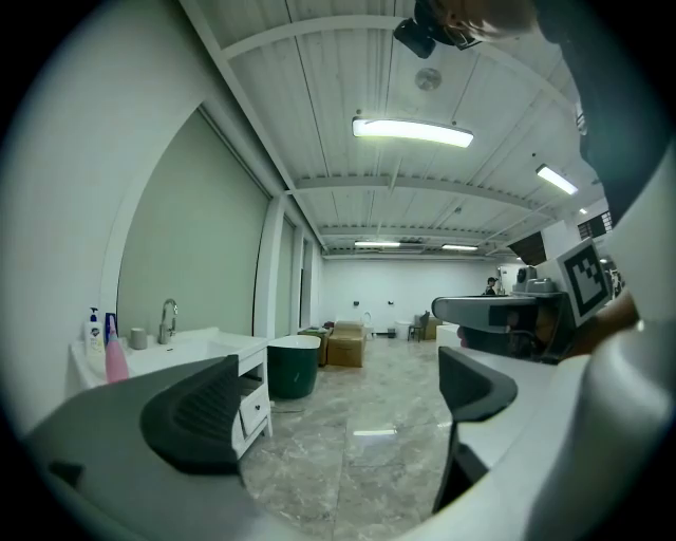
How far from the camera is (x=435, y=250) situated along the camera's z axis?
487.1 centimetres

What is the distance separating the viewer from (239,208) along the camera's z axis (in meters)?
1.516

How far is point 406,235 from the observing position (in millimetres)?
3696

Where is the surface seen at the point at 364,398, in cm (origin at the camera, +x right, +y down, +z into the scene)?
(26.1, 135.2, 144.1)

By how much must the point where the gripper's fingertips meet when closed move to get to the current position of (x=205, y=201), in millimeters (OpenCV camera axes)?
(-1149, -659, 935)

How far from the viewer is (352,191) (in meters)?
2.531

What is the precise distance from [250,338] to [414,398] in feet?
5.592

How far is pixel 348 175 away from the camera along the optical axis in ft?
7.146

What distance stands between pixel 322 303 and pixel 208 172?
440.7 cm

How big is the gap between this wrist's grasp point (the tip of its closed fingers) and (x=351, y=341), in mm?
2520

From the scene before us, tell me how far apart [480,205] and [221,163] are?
4.139 meters

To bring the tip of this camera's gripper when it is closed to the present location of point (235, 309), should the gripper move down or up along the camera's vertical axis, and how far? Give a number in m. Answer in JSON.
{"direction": "down", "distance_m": 0.324}

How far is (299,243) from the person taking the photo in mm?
3102

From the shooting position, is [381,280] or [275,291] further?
[381,280]

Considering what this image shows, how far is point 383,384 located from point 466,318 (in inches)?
85.71

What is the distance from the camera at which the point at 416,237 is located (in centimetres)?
375.2

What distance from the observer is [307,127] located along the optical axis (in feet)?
4.517

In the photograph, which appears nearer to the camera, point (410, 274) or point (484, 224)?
point (484, 224)

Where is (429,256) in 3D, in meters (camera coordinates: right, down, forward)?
(2.888, -0.541, 4.797)

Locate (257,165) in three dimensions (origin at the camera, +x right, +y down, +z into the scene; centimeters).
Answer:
(-97.8, -126.4, 154.3)

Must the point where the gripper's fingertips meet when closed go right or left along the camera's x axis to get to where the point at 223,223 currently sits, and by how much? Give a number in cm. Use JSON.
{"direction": "left", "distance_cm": 113.0}

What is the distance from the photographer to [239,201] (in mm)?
1502

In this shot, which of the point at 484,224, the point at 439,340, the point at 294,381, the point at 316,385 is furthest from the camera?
the point at 484,224

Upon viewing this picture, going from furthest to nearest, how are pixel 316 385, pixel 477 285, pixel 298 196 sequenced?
pixel 477 285 → pixel 298 196 → pixel 316 385

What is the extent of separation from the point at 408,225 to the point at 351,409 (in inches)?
147.13

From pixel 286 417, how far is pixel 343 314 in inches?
152.00

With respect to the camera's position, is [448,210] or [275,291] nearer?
[275,291]
